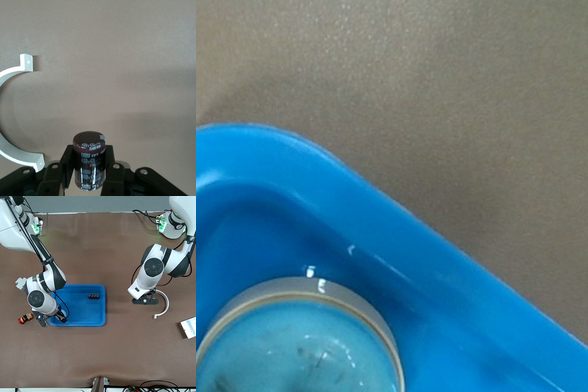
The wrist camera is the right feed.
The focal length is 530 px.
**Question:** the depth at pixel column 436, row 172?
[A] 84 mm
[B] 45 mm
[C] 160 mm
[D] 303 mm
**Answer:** C

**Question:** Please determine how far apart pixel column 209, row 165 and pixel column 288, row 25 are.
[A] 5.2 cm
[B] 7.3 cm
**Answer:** A

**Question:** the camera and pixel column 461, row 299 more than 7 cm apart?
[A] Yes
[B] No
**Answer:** A

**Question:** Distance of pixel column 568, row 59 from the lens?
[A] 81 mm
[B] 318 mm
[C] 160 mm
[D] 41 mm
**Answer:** C

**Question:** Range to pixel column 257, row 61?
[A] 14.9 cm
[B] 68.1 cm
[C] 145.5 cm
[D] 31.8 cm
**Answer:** A

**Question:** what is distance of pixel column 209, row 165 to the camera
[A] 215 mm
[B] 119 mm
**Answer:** B

